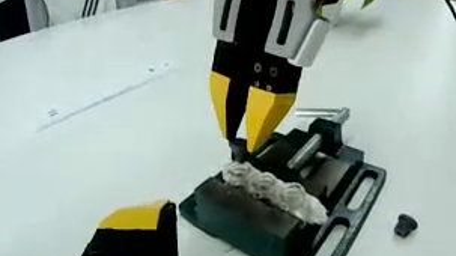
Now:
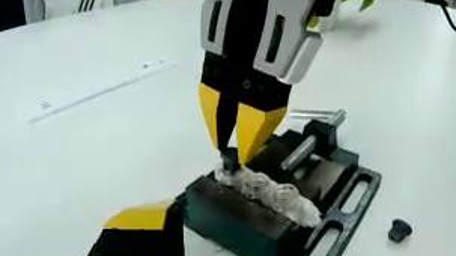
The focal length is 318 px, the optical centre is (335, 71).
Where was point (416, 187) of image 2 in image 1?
[421, 182]
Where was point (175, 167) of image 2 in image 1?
[183, 169]
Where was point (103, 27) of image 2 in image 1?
[107, 31]
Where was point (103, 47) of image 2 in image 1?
[107, 52]
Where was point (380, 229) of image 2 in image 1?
[385, 224]
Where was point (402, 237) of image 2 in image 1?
[408, 231]
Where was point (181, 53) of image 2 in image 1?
[185, 56]
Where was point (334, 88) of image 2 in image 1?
[338, 85]
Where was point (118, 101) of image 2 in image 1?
[124, 105]
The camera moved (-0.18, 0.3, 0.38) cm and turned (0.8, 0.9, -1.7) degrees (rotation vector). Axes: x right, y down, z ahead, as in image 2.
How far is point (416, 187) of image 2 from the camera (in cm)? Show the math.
Same point in image 1: (421, 182)
Lens distortion: too large to triangulate
Estimated depth ≈ 30.3 cm
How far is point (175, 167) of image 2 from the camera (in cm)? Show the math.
Same point in image 1: (183, 169)
Lens distortion: too large to triangulate
Estimated depth ≈ 27.5 cm
